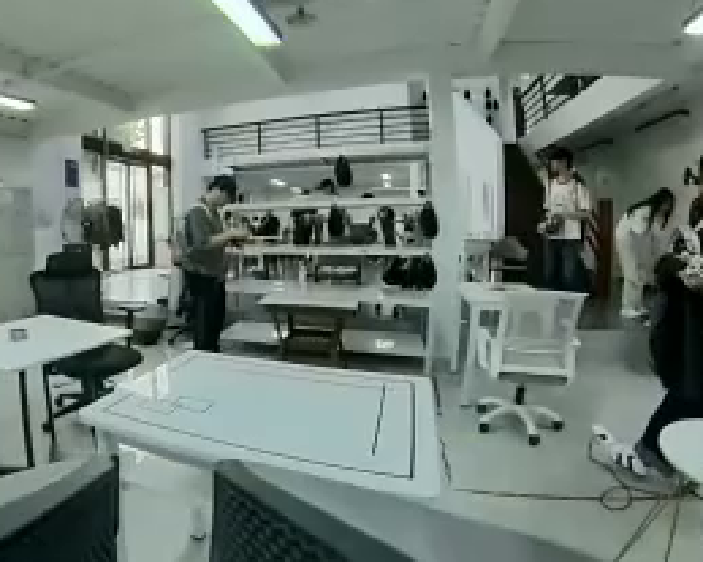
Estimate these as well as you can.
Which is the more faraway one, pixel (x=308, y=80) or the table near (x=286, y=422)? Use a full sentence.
Of the pair pixel (x=308, y=80) and the table near (x=286, y=422), the one farther out is pixel (x=308, y=80).
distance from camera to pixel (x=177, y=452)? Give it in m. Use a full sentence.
From where the picture was taken, pixel (x=177, y=452) is about 0.76 m away.
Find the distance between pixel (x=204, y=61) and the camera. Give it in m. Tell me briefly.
The depth at pixel (x=204, y=61) is 3.33 m.
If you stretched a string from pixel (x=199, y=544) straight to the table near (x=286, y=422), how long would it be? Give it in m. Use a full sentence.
As the crow flies, pixel (x=199, y=544) to the table near (x=286, y=422) is 0.92 m.
